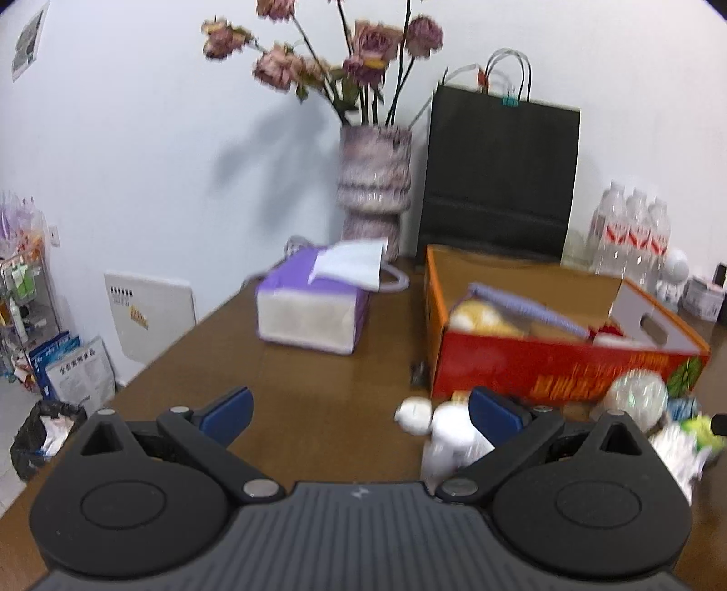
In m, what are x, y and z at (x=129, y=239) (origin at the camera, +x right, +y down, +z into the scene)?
(-0.701, -0.200, 0.841)

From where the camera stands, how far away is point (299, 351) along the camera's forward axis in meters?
0.341

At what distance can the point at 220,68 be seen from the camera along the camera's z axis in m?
0.601

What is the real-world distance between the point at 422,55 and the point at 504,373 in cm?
44.9

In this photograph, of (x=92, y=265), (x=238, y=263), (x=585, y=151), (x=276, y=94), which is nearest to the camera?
(x=585, y=151)

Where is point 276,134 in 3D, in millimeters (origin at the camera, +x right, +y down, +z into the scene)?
(-183, -368, 650)

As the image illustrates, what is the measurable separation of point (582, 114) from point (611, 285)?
0.359m

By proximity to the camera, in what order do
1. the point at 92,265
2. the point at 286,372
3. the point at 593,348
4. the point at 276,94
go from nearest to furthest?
the point at 593,348 → the point at 286,372 → the point at 276,94 → the point at 92,265

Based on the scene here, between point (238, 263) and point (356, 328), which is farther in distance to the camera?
point (238, 263)

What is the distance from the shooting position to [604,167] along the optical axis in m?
0.522

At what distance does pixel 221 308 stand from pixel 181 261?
53.0 centimetres

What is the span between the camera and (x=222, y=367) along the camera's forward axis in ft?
0.999

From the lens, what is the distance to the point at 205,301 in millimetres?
861

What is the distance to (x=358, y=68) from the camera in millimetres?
384

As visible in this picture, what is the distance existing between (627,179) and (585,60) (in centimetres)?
26.7

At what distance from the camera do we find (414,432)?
242 millimetres

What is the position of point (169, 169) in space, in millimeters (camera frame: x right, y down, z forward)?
(-495, -353, 726)

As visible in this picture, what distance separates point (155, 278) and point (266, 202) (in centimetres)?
45.2

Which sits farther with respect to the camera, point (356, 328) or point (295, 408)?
point (356, 328)

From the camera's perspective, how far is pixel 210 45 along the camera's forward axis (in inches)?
14.82

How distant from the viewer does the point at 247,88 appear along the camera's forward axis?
2.020 feet

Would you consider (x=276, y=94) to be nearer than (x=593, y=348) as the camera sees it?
No

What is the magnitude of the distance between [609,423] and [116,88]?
1197 millimetres
